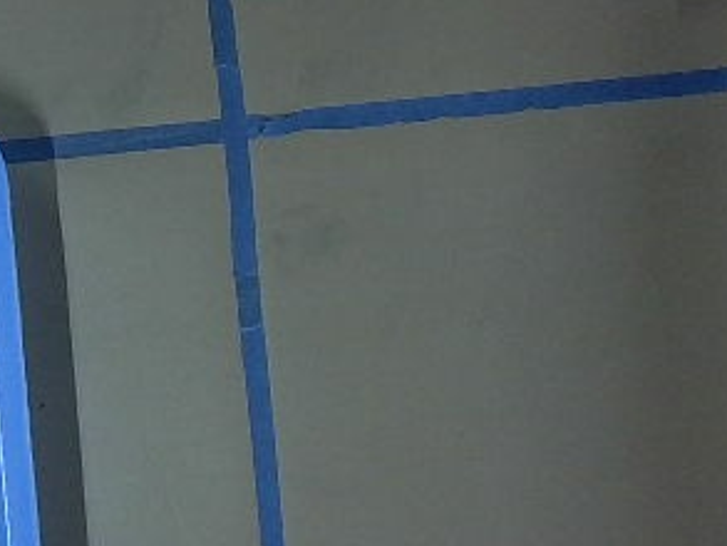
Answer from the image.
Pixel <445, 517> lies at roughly 50.6 centimeters from the camera.
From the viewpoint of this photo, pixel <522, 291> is 49.7 centimeters away.
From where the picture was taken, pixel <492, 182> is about 48.9 centimeters away.
